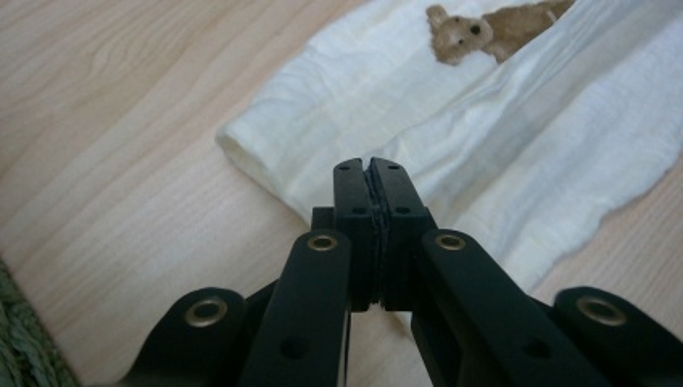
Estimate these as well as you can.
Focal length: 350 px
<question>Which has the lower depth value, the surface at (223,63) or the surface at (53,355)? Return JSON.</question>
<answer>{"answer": "surface at (53,355)"}</answer>
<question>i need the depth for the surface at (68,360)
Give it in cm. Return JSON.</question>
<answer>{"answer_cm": 12.8}</answer>
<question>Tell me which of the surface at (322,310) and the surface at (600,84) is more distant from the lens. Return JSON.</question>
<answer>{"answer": "surface at (600,84)"}</answer>
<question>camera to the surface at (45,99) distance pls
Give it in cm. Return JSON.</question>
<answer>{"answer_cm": 16.7}</answer>
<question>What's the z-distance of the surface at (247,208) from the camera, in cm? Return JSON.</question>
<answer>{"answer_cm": 15.0}</answer>
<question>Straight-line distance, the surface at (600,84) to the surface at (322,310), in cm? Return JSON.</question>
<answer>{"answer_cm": 18.9}</answer>
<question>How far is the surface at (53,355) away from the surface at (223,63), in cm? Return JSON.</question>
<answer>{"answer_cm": 14.1}</answer>
